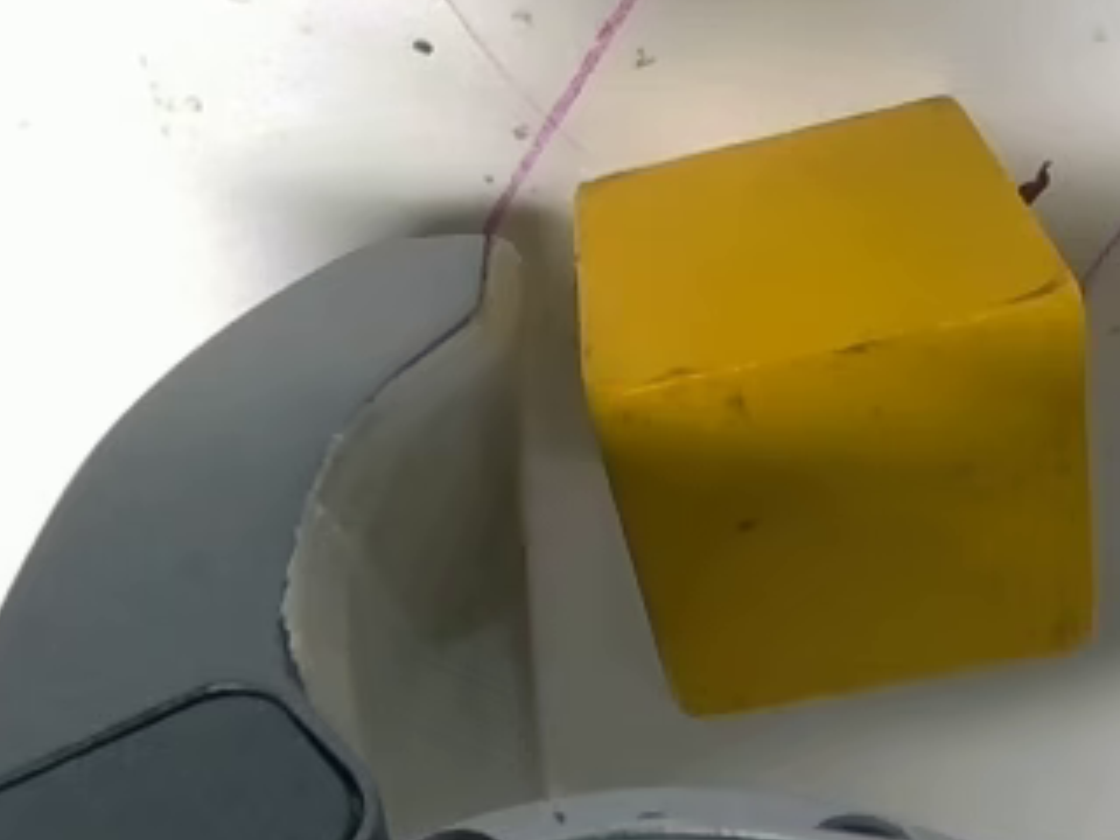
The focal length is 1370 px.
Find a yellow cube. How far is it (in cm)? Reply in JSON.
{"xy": [834, 397], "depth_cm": 11.3}
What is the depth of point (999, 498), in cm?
11.9
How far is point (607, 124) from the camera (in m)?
0.142
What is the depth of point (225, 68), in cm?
13.9
